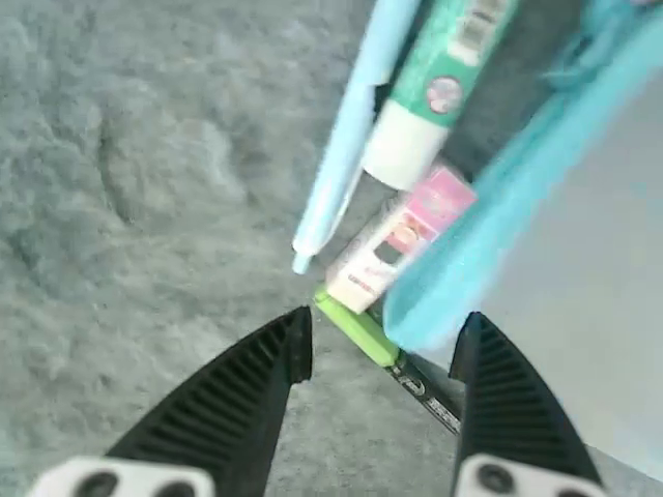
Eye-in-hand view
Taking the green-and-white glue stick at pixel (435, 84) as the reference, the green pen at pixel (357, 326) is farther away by 1.7 in.
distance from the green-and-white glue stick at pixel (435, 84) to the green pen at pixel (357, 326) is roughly 3.5 in
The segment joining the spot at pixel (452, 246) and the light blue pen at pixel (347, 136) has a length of 1.9 in.
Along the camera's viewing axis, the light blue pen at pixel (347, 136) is 5.7 in out.
